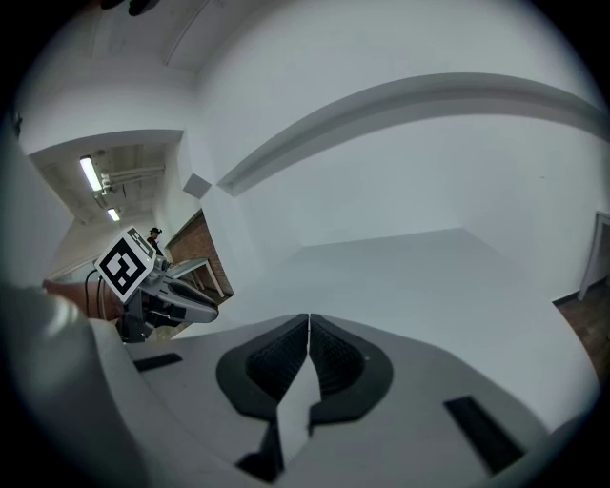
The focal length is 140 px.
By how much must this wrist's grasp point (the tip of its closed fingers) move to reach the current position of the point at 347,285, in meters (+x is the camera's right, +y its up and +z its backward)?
(0.136, -0.080, -0.333)

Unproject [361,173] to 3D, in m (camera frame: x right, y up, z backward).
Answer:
(0.300, 0.382, -0.714)

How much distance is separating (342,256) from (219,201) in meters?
1.172

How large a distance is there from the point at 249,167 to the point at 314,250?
84.1cm

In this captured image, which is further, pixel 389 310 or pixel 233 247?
pixel 233 247

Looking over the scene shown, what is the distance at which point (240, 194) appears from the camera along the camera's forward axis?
4.042 feet

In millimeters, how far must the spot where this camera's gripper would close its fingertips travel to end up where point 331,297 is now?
326

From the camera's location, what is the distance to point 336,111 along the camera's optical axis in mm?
593

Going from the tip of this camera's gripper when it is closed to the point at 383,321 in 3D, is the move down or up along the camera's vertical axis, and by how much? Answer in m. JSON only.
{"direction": "down", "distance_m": 0.113}

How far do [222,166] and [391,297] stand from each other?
138.8cm

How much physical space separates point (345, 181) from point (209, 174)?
1.171m

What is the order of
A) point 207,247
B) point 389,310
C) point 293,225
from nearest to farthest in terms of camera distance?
point 389,310
point 293,225
point 207,247

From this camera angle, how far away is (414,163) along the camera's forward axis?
0.564 meters

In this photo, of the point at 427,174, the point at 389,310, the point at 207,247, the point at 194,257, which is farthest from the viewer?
the point at 194,257

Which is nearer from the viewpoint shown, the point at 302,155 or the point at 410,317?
the point at 410,317

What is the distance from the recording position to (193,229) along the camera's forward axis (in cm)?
210.6

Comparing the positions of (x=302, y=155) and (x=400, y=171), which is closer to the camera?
(x=400, y=171)

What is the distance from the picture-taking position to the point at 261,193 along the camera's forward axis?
110.2 cm

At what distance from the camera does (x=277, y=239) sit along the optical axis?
46.82 inches

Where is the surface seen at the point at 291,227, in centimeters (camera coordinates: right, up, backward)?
(-11.8, 12.4, -107.5)

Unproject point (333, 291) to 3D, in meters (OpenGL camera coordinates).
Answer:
(0.082, -0.149, -0.435)

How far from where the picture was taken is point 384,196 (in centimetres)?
69.9

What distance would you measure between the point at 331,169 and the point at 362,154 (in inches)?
7.71

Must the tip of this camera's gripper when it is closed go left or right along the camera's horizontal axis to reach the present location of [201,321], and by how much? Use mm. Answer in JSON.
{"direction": "left", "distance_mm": 148}

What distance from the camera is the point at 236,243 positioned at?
4.219 ft

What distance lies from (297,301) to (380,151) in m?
0.802

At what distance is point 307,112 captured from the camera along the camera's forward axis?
586 millimetres
